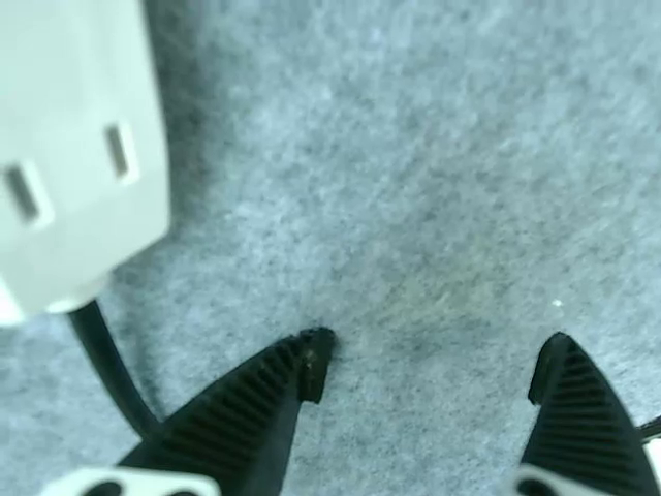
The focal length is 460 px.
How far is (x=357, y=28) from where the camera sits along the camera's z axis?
7.0cm

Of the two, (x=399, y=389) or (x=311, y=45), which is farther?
(x=399, y=389)

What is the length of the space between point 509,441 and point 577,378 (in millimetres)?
67

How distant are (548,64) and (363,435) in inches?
4.19

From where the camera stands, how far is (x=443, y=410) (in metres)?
0.137

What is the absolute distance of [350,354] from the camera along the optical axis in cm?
11.3

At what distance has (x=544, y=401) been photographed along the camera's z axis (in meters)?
0.094

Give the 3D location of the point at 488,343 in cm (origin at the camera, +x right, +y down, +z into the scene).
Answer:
(3.8, 2.5, 12.3)

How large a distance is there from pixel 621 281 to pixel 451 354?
0.047 metres

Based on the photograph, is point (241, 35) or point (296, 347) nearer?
point (241, 35)

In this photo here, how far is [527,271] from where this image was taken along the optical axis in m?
0.110

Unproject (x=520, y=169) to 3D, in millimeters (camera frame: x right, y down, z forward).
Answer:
(35, -15, 92)

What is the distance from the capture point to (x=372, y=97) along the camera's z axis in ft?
0.252

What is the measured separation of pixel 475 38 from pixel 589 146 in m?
0.035

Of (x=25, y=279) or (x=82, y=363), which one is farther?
(x=82, y=363)

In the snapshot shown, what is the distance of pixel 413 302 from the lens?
0.108m

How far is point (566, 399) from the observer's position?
93 millimetres
